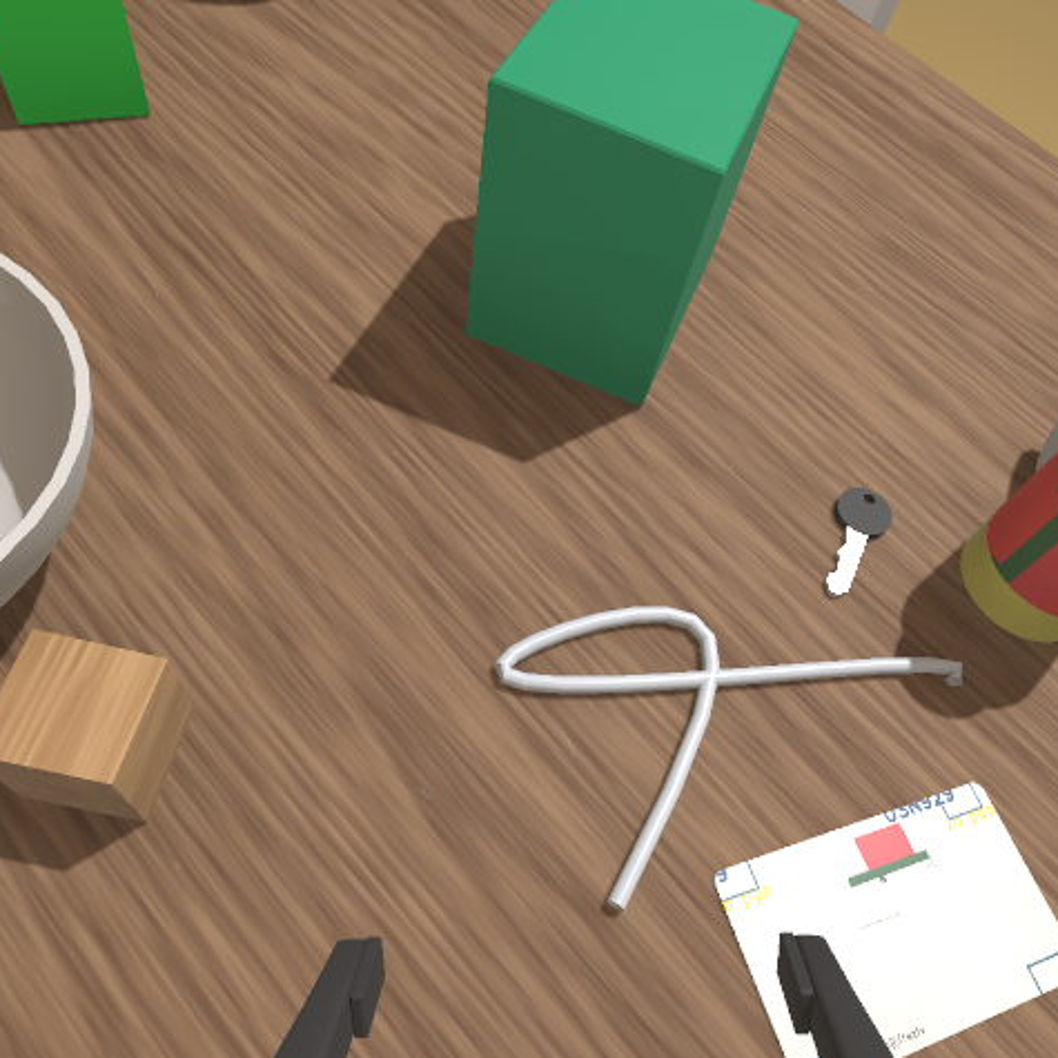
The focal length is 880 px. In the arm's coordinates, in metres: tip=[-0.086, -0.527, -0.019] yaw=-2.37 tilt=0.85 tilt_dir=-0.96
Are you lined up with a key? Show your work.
Key: pixel (856, 533)
Going straight down, the gripper lands at: (539, 984)
Gap right in the picture ≈ 0.100 m
Gap up in the picture ≈ 0.134 m
Picture right, in the arm's axes = (cos(yaw), sin(yaw)) = (cos(-2.37), sin(-2.37)) = (-0.717, -0.697)
Picture up, in the arm's axes = (-sin(yaw), cos(yaw)) = (0.697, -0.717)
Move = gap right × picture right + gap up × picture up = 0.100 × (-0.717, -0.697) + 0.134 × (0.697, -0.717) = (0.022, -0.166) m
New position = tip + move = (-0.086, -0.527) + (0.022, -0.166) = (-0.064, -0.693) m
Distance to move = √(0.022² + (-0.166)²) = 0.167 m
Lined up (within 0.02 m)? 0.167 ≥ 0.02, so no
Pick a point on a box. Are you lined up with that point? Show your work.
Box: pixel (613, 177)
Going straight down, the gripper lands at: (539, 984)
Gap right in the picture ≈ 0.007 m
Gap up in the picture ≈ 0.188 m
Picture right, in the arm's axes = (cos(yaw), sin(yaw)) = (cos(-2.37), sin(-2.37)) = (-0.717, -0.697)
Picture up, in the arm's axes = (-sin(yaw), cos(yaw)) = (0.697, -0.717)
Move = gap right × picture right + gap up × picture up = 0.007 × (-0.717, -0.697) + 0.188 × (0.697, -0.717) = (0.126, -0.140) m
New position = tip + move = (-0.086, -0.527) + (0.126, -0.140) = (0.040, -0.667) m
Distance to move = √(0.126² + (-0.140)²) = 0.188 m
Lined up (within 0.02 m)? 0.188 ≥ 0.02, so no
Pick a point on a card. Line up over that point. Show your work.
Card: pixel (903, 923)
Going straight down, the gripper lands at: (539, 984)
Gap right in the picture ≈ 0.093 m
Gap up in the picture ≈ 0.015 m
Picture right, in the arm's axes = (cos(yaw), sin(yaw)) = (cos(-2.37), sin(-2.37)) = (-0.717, -0.697)
Picture up, in the arm's axes = (-sin(yaw), cos(yaw)) = (0.697, -0.717)
Move = gap right × picture right + gap up × picture up = 0.093 × (-0.717, -0.697) + 0.015 × (0.697, -0.717) = (-0.056, -0.076) m
New position = tip + move = (-0.086, -0.527) + (-0.056, -0.076) = (-0.142, -0.603) m
Distance to move = √((-0.056)² + (-0.076)²) = 0.094 m
Lined up to begin with (within 0.02 m)? 0.094 ≥ 0.02, so no
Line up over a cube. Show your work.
Cube: pixel (85, 727)
Going straight down, the gripper lands at: (539, 984)
Gap right in the picture ≈ -0.101 m
Gap up in the picture ≈ 0.047 m
Picture right, in the arm's axes = (cos(yaw), sin(yaw)) = (cos(-2.37), sin(-2.37)) = (-0.717, -0.697)
Picture up, in the arm's axes = (-sin(yaw), cos(yaw)) = (0.697, -0.717)
Move = gap right × picture right + gap up × picture up = -0.101 × (-0.717, -0.697) + 0.047 × (0.697, -0.717) = (0.105, 0.037) m
New position = tip + move = (-0.086, -0.527) + (0.105, 0.037) = (0.019, -0.490) m
Distance to move = √(0.105² + 0.037²) = 0.111 m
Lined up to begin with (within 0.02 m)? 0.111 ≥ 0.02, so no
